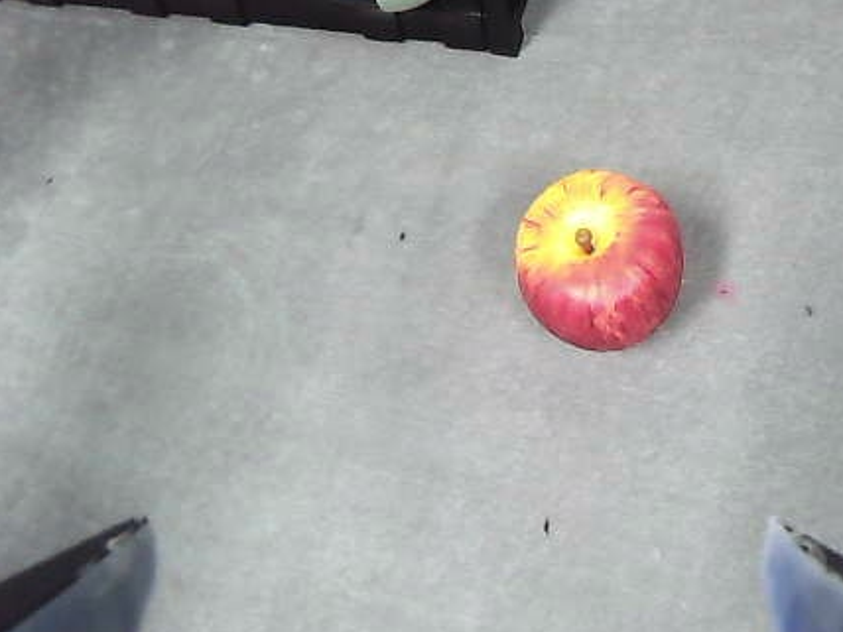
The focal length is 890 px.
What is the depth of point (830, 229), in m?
0.401
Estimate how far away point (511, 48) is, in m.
0.469
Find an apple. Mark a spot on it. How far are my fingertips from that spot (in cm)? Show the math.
Where the fingertips would meet: at (479, 542), depth: about 13.4 cm
Apple: at (597, 254), depth: about 35.2 cm
Ahead = object depth - fingertip depth = 35.2 - 13.4 = 21.8 cm
Right of the fingertips: about 4.7 cm
Down from the fingertips: about -7.2 cm
Distance = sqrt(ahead^2 + right^2 + down^2) = sqrt(21.8^2 + 4.7^2 + (-7.2)^2) = 23.4 cm
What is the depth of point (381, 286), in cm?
43.7
